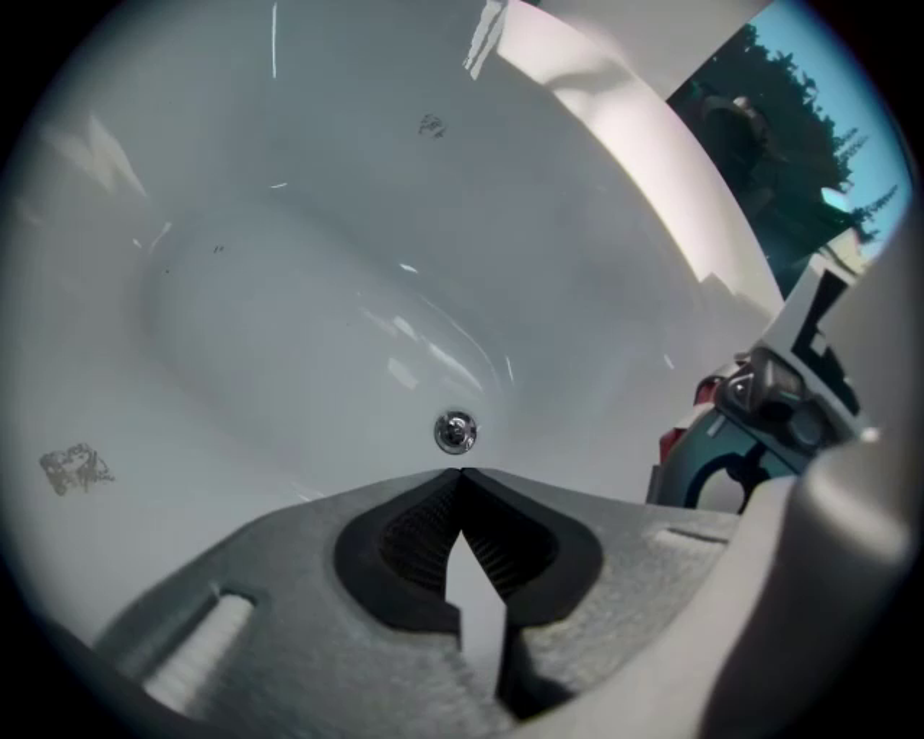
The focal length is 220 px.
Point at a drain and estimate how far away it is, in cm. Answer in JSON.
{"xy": [455, 427], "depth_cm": 32.9}
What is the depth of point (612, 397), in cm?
27.5
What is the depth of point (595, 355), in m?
0.287
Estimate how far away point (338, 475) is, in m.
0.258
